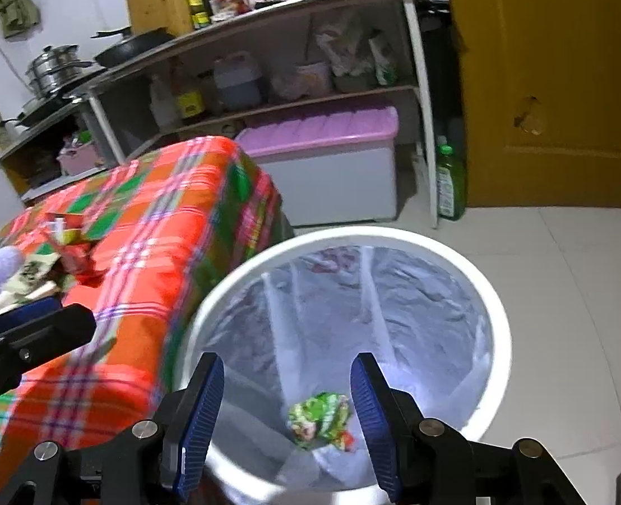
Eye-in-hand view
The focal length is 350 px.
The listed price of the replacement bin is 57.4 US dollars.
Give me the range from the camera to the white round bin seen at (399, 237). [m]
About 0.298 m.
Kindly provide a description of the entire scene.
The scene is an indoor room with a pale tiled floor, where the dark jaws of a gripper extend over a round white bin with a plastic liner. To the left, a red, orange and green plaid cloth covers a surface holding some crumpled items. Behind these are shelves with bottles and containers, a storage box with a pink lid, cookware and a yellowish-brown door.
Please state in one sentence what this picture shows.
The picture shows a black gripper positioned over a white, plastic-lined bin beside a surface covered with a plaid cloth, with shelves of household items in the background.
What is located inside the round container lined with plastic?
A crumpled, colourful wrapper with green on it is inside the container.
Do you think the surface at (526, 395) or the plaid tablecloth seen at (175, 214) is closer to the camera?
The plaid tablecloth seen at (175, 214).
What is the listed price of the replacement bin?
57.4 US dollars
